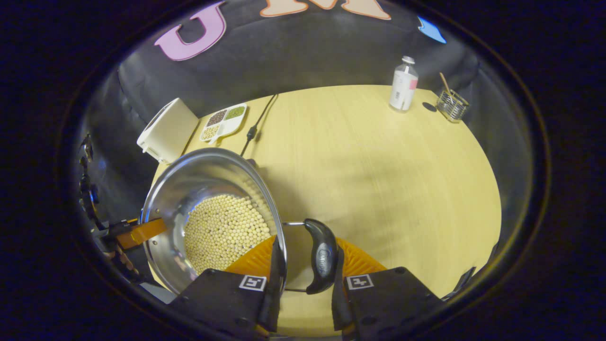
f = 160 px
A straight line from the small bottle at pixel (402,85) to the spot at pixel (224,103) would be 55 cm long.
A straight line from the spot at pixel (407,228) to the spot at pixel (286,149) would be 30 cm long.
A straight line from the spot at pixel (258,73) to the spot at pixel (271,267) would be 51 cm long.
A straight line from the spot at pixel (412,183) to the spot at pixel (383,199) would be 8 cm long.
The spot at pixel (412,183) sits 24 cm from the camera.
